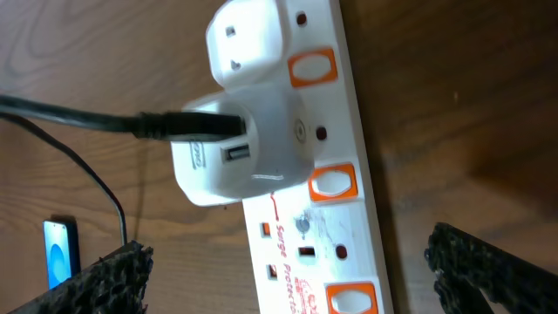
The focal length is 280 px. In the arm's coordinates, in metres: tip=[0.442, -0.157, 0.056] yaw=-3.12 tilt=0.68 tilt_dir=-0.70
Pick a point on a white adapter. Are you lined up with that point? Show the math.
White adapter: pixel (229, 170)
Going straight down, the gripper lands at: (326, 229)
Gap right in the image ≈ -0.028 m
Gap up in the image ≈ 0.029 m
Image right, in the arm's axes = (cos(yaw), sin(yaw)) = (cos(-3.12), sin(-3.12)) = (-1.000, -0.022)
Image up, in the arm's axes = (-sin(yaw), cos(yaw)) = (0.022, -1.000)
Move = gap right × image right + gap up × image up = -0.028 × (-1.000, -0.022) + 0.029 × (0.022, -1.000) = (0.029, -0.028) m
Goal = tip + move = (0.442, -0.157) + (0.029, -0.028) = (0.471, -0.185) m
Length of the move = √(0.029² + (-0.028)²) = 0.040 m
Lined up (within 0.02 m)? 0.040 ≥ 0.02, so no
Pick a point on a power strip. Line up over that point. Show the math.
Power strip: pixel (320, 275)
Going straight down, the gripper lands at: (326, 229)
Gap right in the image ≈ -0.003 m
Gap up in the image ≈ -0.023 m
Image right, in the arm's axes = (cos(yaw), sin(yaw)) = (cos(-3.12), sin(-3.12)) = (-1.000, -0.022)
Image up, in the arm's axes = (-sin(yaw), cos(yaw)) = (0.022, -1.000)
Move = gap right × image right + gap up × image up = -0.003 × (-1.000, -0.022) + (-0.023) × (0.022, -1.000) = (0.002, 0.023) m
Goal = tip + move = (0.442, -0.157) + (0.002, 0.023) = (0.444, -0.134) m
Length of the move = √(0.002² + 0.023²) = 0.023 m
Lined up before the move (within 0.02 m)? 0.023 ≥ 0.02, so no
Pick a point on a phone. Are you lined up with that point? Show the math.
Phone: pixel (61, 231)
Going straight down, the gripper lands at: (326, 229)
Gap right in the image ≈ -0.336 m
Gap up in the image ≈ -0.055 m
Image right, in the arm's axes = (cos(yaw), sin(yaw)) = (cos(-3.12), sin(-3.12)) = (-1.000, -0.022)
Image up, in the arm's axes = (-sin(yaw), cos(yaw)) = (0.022, -1.000)
Move = gap right × image right + gap up × image up = -0.336 × (-1.000, -0.022) + (-0.055) × (0.022, -1.000) = (0.335, 0.062) m
Goal = tip + move = (0.442, -0.157) + (0.335, 0.062) = (0.777, -0.095) m
Length of the move = √(0.335² + 0.062²) = 0.341 m
Lined up (within 0.02 m)? 0.341 ≥ 0.02, so no
